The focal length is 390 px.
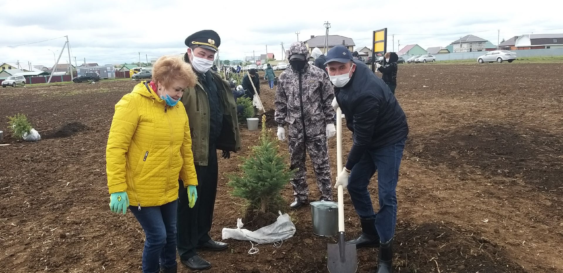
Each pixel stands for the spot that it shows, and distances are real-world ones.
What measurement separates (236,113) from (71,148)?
6.37 m

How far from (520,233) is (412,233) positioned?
1.03 metres

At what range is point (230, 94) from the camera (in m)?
3.50

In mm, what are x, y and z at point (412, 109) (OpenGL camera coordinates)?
(3884, 812, -11656)

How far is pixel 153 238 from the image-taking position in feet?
8.54

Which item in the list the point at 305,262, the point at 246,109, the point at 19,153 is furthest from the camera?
the point at 246,109

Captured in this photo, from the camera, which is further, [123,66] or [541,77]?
[123,66]

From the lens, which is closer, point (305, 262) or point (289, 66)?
point (305, 262)

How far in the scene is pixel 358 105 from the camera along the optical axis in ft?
9.78

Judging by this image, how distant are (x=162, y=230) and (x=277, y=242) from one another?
1.44 meters

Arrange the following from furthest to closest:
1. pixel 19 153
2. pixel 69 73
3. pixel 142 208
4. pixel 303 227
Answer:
pixel 69 73, pixel 19 153, pixel 303 227, pixel 142 208

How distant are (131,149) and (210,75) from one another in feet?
3.72

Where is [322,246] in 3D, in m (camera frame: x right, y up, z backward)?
(0.39, -1.03, -3.69)

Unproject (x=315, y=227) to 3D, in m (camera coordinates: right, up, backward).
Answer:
(0.34, -0.90, -3.89)

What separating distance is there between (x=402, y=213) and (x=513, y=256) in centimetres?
124

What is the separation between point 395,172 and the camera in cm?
308

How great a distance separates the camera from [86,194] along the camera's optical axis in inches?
214

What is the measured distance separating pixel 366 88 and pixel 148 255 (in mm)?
1955

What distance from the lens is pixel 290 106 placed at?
4.50 metres

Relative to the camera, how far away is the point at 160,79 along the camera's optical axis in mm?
2500

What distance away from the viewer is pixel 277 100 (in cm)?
465

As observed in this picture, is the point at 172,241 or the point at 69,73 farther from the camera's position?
the point at 69,73

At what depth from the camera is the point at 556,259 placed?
128 inches
